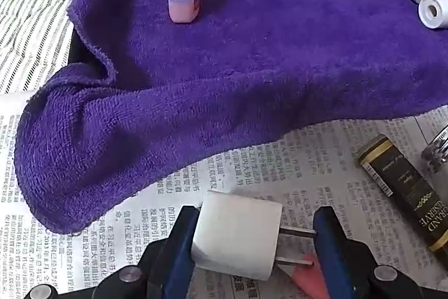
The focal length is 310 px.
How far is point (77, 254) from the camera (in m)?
0.11
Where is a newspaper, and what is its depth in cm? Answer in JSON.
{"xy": [101, 265], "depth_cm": 11.0}
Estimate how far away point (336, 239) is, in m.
0.09
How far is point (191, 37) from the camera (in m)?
0.18
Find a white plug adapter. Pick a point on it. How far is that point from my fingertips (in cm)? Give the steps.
Where the fingertips would meet: pixel (256, 216), depth ≈ 13.1 cm
White plug adapter: pixel (236, 235), depth ≈ 10.1 cm
Ahead = object depth − fingertip depth = 10.1 − 13.1 = -3.0 cm
Right of the fingertips ≈ -0.6 cm
Down from the fingertips ≈ -0.1 cm
Straight-line distance = √(ahead² + right² + down²) = √((-3.0)² + (-0.6)² + (-0.1)²) = 3.1 cm
